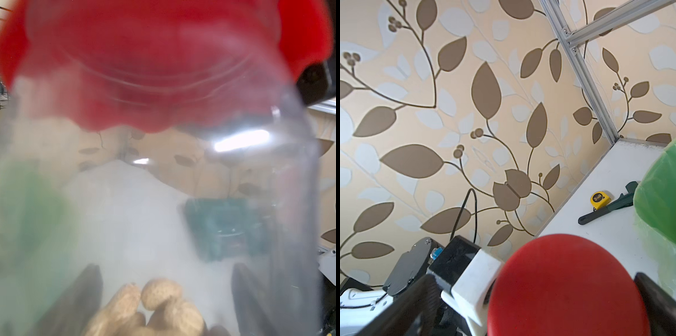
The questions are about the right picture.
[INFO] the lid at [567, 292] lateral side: right
